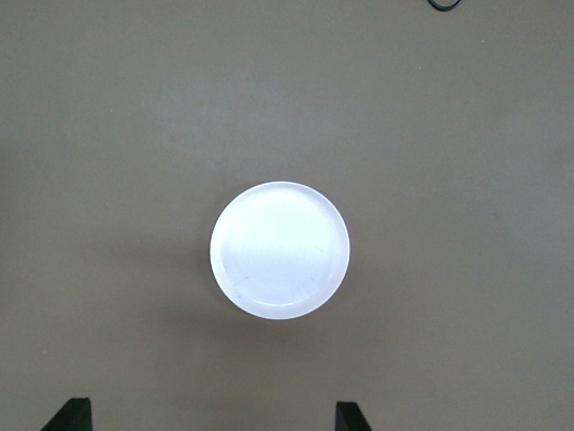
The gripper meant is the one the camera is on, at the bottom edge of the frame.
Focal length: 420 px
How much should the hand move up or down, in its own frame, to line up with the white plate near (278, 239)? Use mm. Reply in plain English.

For the arm to point straight at the white plate near (278, 239), its up/down shift in the gripper frame is 41 mm up.

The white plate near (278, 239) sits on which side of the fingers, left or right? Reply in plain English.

The white plate near (278, 239) is positioned to the gripper's right.

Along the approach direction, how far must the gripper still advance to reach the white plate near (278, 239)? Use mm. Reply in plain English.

The approach depth from the fingertips to the white plate near (278, 239) is about 402 mm.

